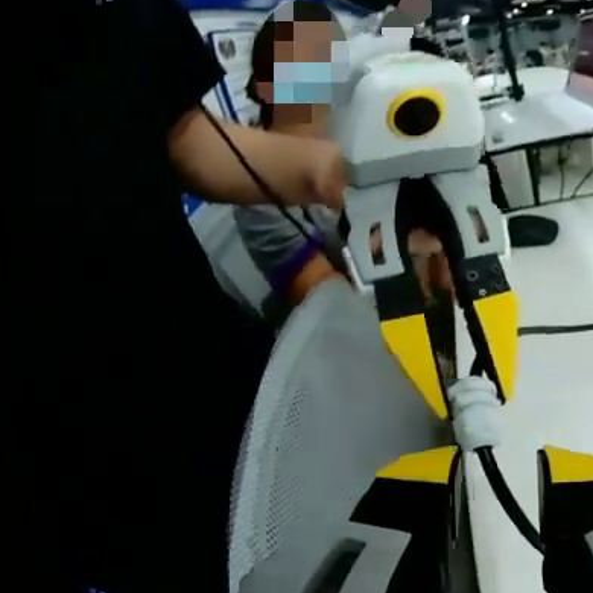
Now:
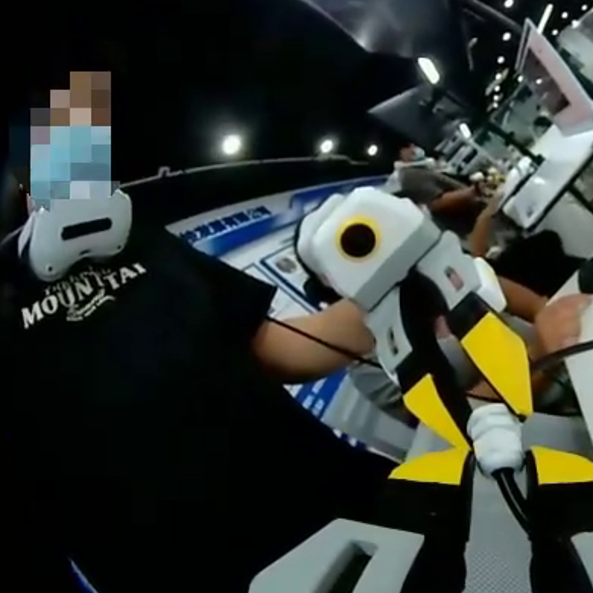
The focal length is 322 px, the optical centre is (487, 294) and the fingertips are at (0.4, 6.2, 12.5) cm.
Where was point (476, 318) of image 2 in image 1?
[495, 287]
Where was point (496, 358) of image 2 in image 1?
[504, 338]
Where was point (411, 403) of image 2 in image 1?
[388, 334]
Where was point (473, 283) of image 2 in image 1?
[498, 245]
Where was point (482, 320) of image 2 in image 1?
[503, 294]
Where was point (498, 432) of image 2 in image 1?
[489, 410]
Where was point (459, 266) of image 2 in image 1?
[487, 215]
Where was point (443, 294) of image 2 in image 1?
[459, 231]
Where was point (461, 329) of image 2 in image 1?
[472, 286]
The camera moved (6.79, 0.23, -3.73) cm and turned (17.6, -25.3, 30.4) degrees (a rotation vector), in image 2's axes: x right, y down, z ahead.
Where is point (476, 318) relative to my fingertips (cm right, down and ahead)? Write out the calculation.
In image 1: (495, 287)
Lens distortion: small
Corrected for the turn = (495, 287) rotated by (-17.6, 25.3, -30.4) degrees = (669, 345)
Shift in x = 669 - 476 = 193 px
Pixels from centre = 669 - 487 = 182 px
Depth = (focal length * move right - pixels from centre * move ahead) / shift = (322 * 6.79 - 182 * (-3.73)) / 193 = (2186.38 - (-678.86)) / 193 = 2865.24 / 193 = 14.8 cm
Right of the camera = (x - centre x) * depth / focal length = (476 - 487) * 14.8 / 322 = -0.5 cm
Down from the camera = (y - centre y) * depth / focal length = (318 - 294) * 14.8 / 322 = 1.1 cm
From the fingertips = (right, down, depth) - fingertips = (-0.5, 1.1, 14.8) - (0.4, 6.2, 12.5) = (-0.9, -5.1, 2.3) cm
Between the fingers? no
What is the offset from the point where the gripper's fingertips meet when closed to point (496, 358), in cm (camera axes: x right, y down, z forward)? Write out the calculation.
In image 1: (504, 338)
Lens distortion: small
Corrected for the turn = (504, 338) rotated by (-17.6, 25.3, -30.4) degrees = (721, 396)
Shift in x = 721 - 496 = 225 px
Pixels from centre = 721 - 487 = 234 px
Depth = (focal length * move right - pixels from centre * move ahead) / shift = (322 * 6.79 - 234 * (-3.73)) / 225 = (2186.38 - (-872.82)) / 225 = 3059.2 / 225 = 13.6 cm
Right of the camera = (x - centre x) * depth / focal length = (496 - 487) * 13.6 / 322 = 0.4 cm
Down from the camera = (y - centre y) * depth / focal length = (358 - 294) * 13.6 / 322 = 2.7 cm
From the fingertips = (right, down, depth) - fingertips = (0.4, 2.7, 13.6) - (0.4, 6.2, 12.5) = (0.0, -3.5, 1.1) cm
Between the fingers? no
